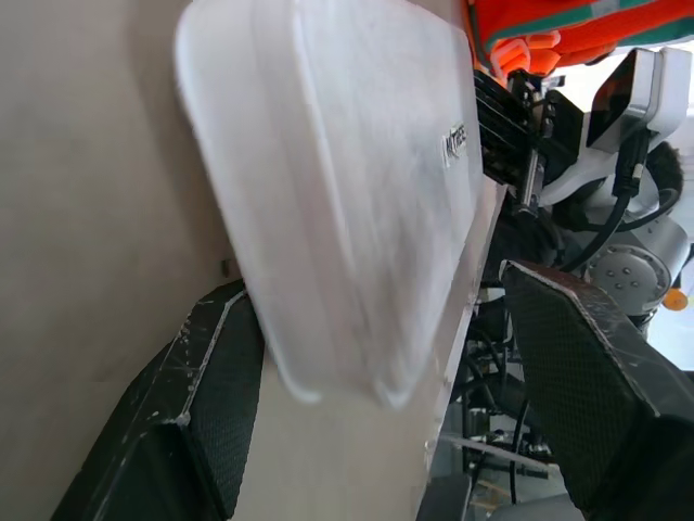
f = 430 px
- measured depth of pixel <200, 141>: 76 mm
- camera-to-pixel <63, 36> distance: 65 mm
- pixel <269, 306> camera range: 83 mm
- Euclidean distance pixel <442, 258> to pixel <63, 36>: 113 mm
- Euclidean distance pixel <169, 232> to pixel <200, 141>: 18 mm
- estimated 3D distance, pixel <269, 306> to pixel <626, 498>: 65 mm
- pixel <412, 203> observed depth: 114 mm
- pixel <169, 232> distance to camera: 80 mm
